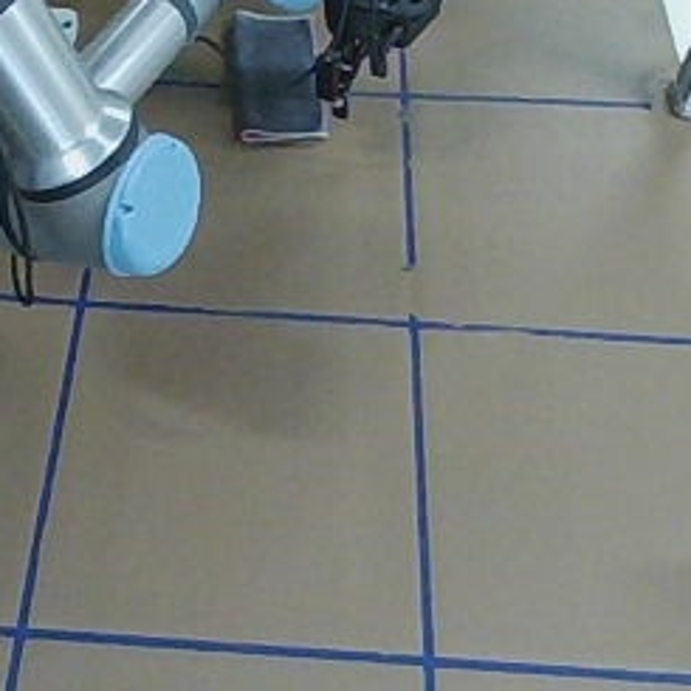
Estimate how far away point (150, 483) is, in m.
1.11
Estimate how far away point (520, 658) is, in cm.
100.6
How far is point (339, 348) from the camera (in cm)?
121.4
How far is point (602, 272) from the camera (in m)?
1.28
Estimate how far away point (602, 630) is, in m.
1.03
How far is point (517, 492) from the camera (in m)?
1.11
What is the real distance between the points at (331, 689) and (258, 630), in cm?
8.9
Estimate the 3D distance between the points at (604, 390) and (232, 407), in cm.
42.4
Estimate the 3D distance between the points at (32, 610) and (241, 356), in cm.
36.9
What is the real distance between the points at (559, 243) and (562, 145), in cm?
18.1
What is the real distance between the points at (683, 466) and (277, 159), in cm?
62.8
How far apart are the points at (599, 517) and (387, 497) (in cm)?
22.1
